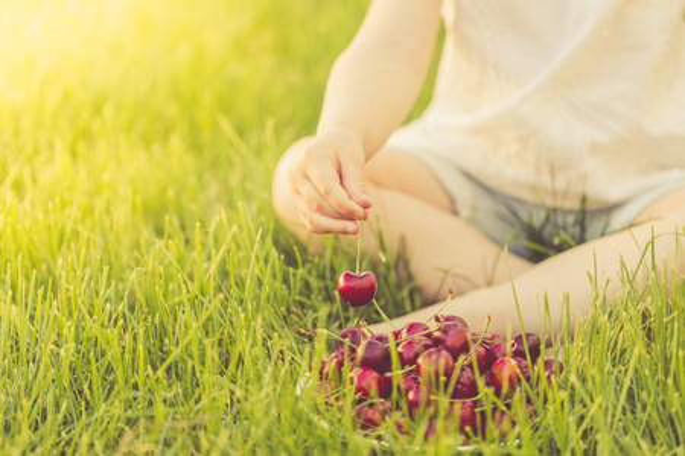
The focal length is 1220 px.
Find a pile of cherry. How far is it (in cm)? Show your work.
Pixel: (434, 376)
Edge pixels: (318, 376), (562, 370)
Apparent span = sqrt((562 - 318)^2 + (376 - 370)^2) = 244 px
Physical span ≈ 15.0 cm
Depth = focal length * physical span / apparent span = 1220 * 15.0 / 244 = 75.0 cm
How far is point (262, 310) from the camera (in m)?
0.876
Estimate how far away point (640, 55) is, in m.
0.986
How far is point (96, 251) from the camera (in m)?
1.006
